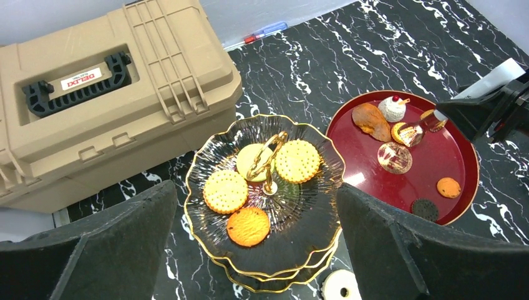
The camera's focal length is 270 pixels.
**The rough orange-brown pastry located at (368, 117) — how wide is it in reality? Give it in cm. Answer in JSON.**
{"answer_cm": 5.2}

**Please report the distance between the lens and the ribbed tan plastic case. Give it in cm. Answer in JSON.**
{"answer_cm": 37.5}

**The small white cake located at (392, 109): how wide? Give it in cm. Answer in JSON.**
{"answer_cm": 4.2}

**What is the length of the rough orange-brown pastry located at (368, 117) at its widest or tallest, whichever is longer? Give it in cm. Answer in JSON.**
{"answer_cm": 10.1}

**Compute the norm of the vector from the small white cake located at (392, 109) to the ribbed tan plastic case located at (74, 150). Give it in cm. Answer in JSON.**
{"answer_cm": 58.1}

**At what distance from the camera does the red tray appear? Give it in cm. Answer in JSON.**
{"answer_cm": 55.5}

